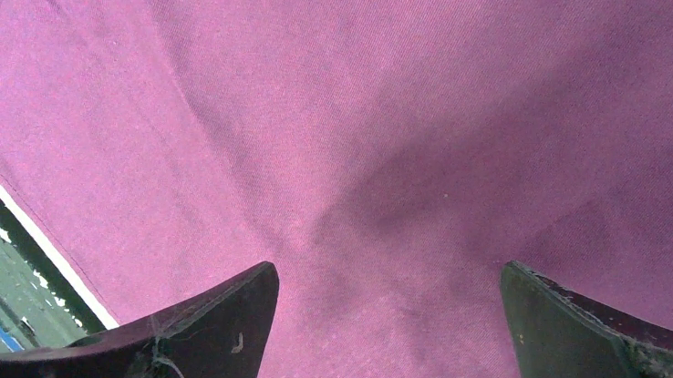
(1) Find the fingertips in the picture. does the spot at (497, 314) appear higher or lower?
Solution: lower
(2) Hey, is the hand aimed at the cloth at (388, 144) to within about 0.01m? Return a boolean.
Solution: false
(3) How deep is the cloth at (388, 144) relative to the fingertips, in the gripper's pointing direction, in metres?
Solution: 0.041m
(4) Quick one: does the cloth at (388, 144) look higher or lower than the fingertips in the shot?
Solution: higher
